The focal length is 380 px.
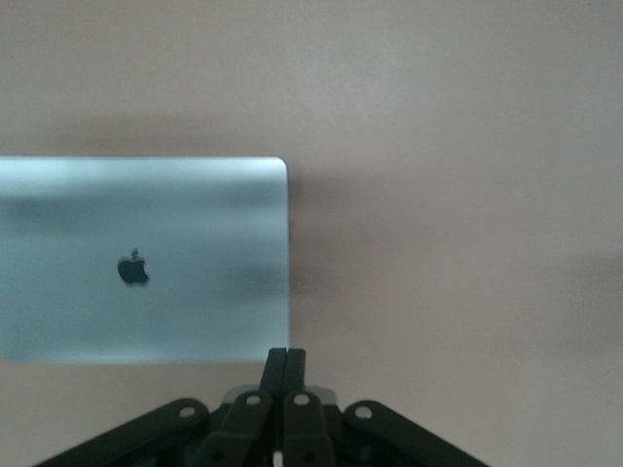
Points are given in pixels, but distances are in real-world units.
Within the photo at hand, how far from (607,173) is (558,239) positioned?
0.078 metres

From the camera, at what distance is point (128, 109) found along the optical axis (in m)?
0.339

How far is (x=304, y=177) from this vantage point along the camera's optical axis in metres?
0.361

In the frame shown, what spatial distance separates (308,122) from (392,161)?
8.8 centimetres

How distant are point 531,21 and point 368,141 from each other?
0.577ft

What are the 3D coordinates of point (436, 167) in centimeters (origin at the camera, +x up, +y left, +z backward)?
(6.5, -11.8, -36.2)

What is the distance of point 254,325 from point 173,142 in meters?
0.197

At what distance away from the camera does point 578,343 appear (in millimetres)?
418

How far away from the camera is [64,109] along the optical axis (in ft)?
1.107

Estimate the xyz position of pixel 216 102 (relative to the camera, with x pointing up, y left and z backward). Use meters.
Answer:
(0.120, 0.088, -0.340)

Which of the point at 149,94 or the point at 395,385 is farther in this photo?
the point at 395,385

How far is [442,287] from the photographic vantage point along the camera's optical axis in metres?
0.395

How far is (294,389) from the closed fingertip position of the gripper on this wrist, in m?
0.040

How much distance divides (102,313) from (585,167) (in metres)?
0.505

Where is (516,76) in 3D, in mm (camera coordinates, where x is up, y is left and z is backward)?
(145, -185, -342)

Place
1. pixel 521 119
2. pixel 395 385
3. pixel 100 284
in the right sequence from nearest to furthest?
pixel 521 119, pixel 100 284, pixel 395 385

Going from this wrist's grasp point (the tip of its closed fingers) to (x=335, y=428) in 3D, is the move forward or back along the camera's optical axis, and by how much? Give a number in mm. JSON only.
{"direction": "back", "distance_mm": 53}

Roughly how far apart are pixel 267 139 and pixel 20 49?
0.224 m

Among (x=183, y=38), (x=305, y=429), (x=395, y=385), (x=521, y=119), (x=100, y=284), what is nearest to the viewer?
(x=305, y=429)

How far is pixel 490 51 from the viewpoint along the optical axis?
33.6 cm

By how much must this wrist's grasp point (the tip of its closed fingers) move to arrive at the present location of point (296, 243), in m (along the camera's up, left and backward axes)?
(0.051, 0.007, -0.214)

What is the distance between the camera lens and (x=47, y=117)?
1.111 ft

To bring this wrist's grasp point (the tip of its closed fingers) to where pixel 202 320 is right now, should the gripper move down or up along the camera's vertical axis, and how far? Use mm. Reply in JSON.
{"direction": "down", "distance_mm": 29}

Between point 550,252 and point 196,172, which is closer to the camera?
point 196,172

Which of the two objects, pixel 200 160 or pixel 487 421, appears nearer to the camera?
pixel 200 160

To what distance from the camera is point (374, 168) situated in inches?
14.18

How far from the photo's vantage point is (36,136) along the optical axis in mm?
343
